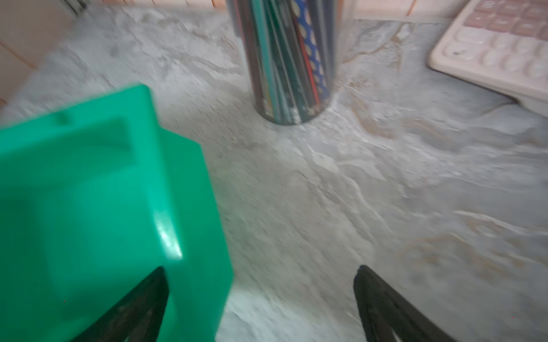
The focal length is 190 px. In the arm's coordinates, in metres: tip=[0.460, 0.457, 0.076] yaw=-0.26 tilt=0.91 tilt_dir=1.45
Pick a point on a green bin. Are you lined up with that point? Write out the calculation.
Green bin: pixel (109, 208)
Going straight down, the gripper lands at: (278, 273)
Offset right in the image ≈ -0.127 m
Offset up in the image ≈ 0.042 m
Image right, in the arm's axes = (cos(yaw), sin(yaw)) = (cos(-0.26), sin(-0.26)) = (0.966, -0.257)
Image up, in the arm's axes = (-sin(yaw), cos(yaw)) = (0.257, 0.966)
Move = offset right × image right + offset up × image up = -0.127 × (0.966, -0.257) + 0.042 × (0.257, 0.966) = (-0.112, 0.073) m
Target = tip + move = (0.460, 0.457) + (-0.112, 0.073) = (0.348, 0.530) m
Distance to move = √((-0.112)² + 0.073²) = 0.134 m
Lined up (within 0.02 m)? 0.134 ≥ 0.02, so no
